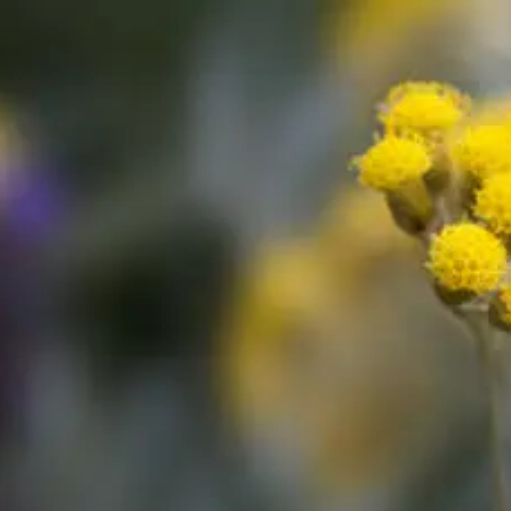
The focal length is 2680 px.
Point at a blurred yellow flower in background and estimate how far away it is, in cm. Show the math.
Location: (332, 348)
Opposite edges: (332, 200), (332, 494)
Size in pixels = 494 - 200 = 294 px
True size ≈ 2.9 cm
Distance = focal length · true size / size in pixels = 2680 · 2.9 / 294 = 26.4 cm
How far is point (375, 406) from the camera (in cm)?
26.6
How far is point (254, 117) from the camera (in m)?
0.30
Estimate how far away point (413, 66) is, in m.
0.28
